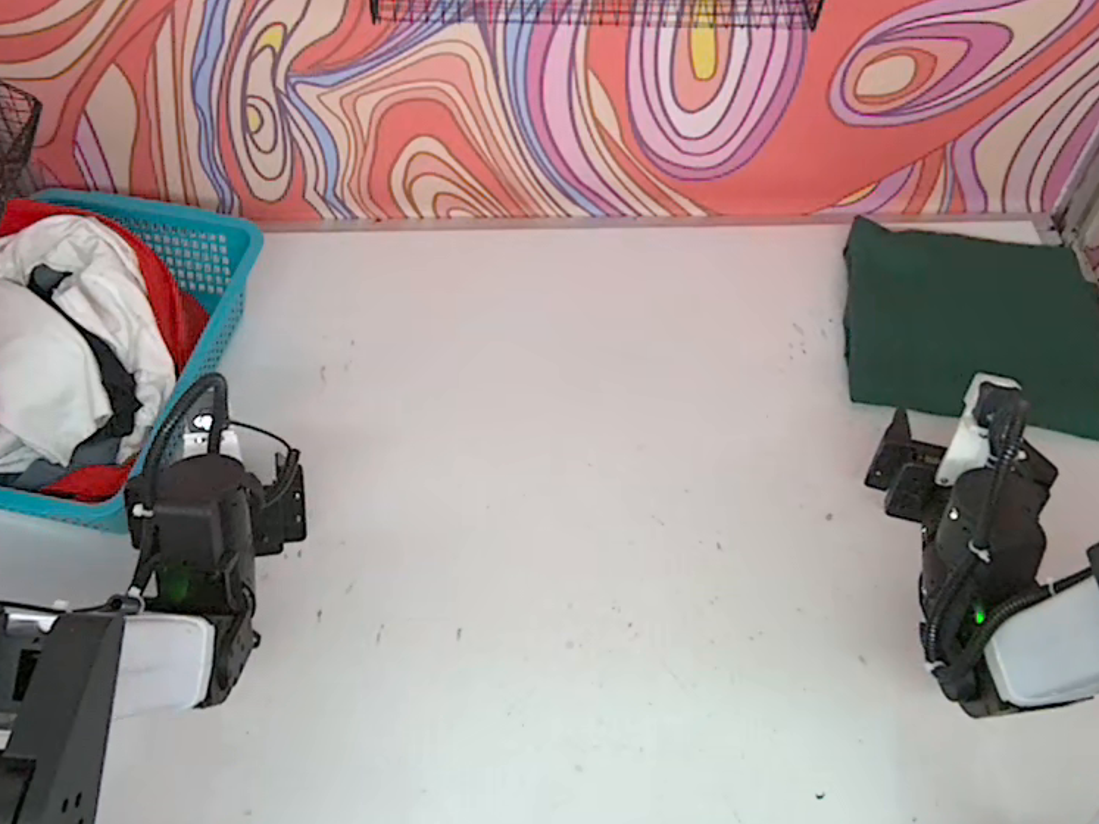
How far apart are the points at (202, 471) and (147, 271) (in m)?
0.336
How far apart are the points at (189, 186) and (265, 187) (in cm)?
8.8
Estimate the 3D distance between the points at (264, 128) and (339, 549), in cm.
48.8
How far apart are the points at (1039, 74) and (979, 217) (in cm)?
20.6
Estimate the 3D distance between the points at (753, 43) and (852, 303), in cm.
29.5
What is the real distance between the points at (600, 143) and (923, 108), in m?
0.352
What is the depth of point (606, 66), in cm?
114.7
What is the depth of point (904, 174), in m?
1.254
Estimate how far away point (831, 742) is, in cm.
86.8
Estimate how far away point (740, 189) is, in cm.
126.6
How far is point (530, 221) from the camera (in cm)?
129.0
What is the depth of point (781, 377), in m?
1.102
